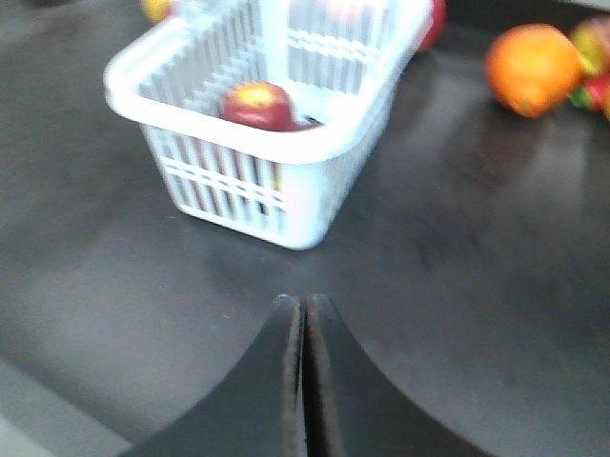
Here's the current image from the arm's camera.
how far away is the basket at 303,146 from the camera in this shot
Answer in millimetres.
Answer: 298 mm
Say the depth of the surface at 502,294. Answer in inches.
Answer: 15.7 in
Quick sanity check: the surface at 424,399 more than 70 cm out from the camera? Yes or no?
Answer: no
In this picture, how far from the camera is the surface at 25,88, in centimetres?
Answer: 60.2 cm
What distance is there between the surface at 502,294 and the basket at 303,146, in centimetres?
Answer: 22.1 cm
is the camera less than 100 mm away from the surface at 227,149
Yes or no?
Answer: no
